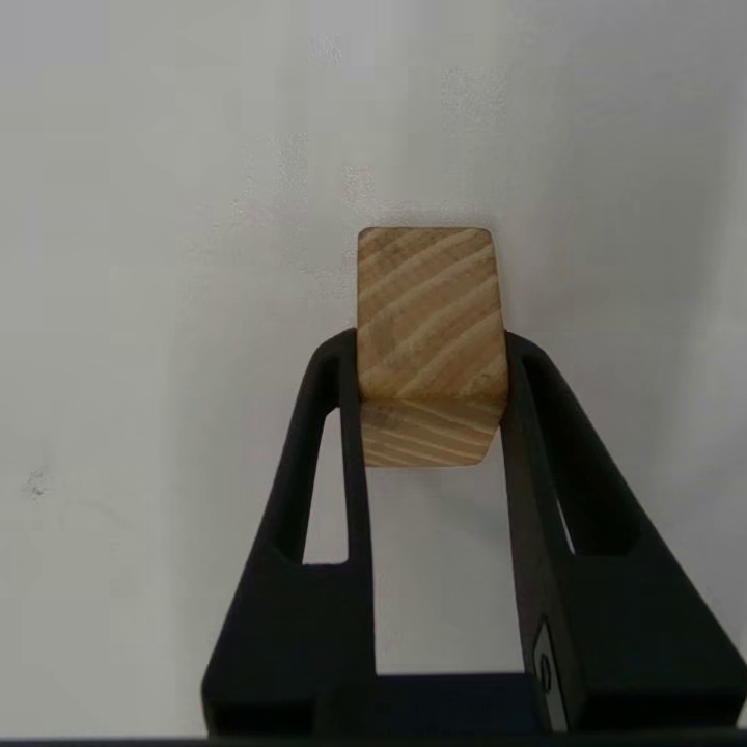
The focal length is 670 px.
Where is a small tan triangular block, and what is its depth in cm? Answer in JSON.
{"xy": [433, 310], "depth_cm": 11.6}
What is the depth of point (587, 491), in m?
0.096
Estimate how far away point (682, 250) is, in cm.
13.2
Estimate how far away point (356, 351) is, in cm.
11.6
